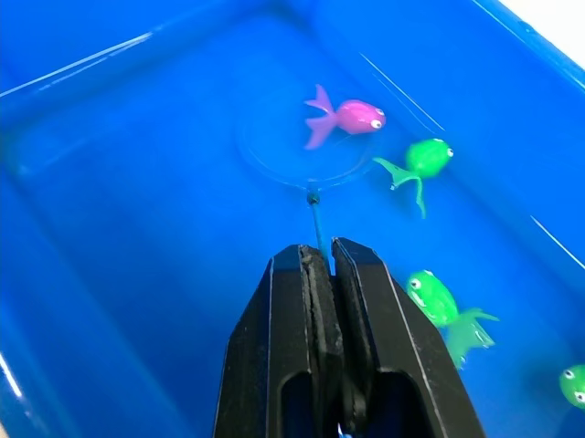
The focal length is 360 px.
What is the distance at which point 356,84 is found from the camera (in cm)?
19.0

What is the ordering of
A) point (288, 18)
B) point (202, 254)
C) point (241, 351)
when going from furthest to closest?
point (288, 18), point (202, 254), point (241, 351)

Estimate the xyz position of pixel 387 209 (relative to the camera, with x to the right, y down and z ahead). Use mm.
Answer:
(44, -4, 165)

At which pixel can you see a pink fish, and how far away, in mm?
(352, 116), 170 mm

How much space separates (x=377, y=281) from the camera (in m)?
0.070

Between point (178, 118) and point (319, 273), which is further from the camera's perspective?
point (178, 118)

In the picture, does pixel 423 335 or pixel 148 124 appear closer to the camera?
pixel 423 335

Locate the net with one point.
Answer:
(315, 214)

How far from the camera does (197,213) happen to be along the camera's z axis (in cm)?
15.2

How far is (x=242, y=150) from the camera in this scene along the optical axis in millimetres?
167

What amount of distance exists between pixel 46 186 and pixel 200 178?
0.063 m

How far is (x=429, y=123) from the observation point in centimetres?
18.0

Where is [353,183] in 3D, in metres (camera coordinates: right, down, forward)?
(0.028, -0.016, 0.168)

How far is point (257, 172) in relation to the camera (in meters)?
0.164

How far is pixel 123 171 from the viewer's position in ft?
0.507

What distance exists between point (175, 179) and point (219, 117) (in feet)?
0.126

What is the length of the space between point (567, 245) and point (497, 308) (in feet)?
0.149

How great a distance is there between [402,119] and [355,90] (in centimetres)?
2.9

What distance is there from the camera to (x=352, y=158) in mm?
173
